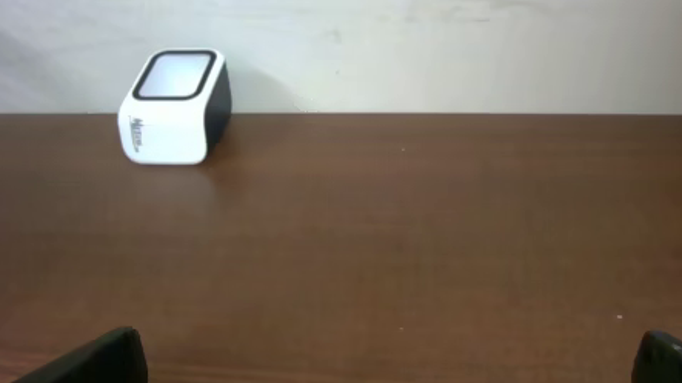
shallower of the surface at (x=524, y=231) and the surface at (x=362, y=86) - The surface at (x=524, y=231).
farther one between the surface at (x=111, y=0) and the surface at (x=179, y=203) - The surface at (x=111, y=0).
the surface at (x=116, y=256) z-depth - 41.3 cm.
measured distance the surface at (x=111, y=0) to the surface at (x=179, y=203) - 29.1 cm.
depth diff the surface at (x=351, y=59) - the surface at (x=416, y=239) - 19.3 cm.
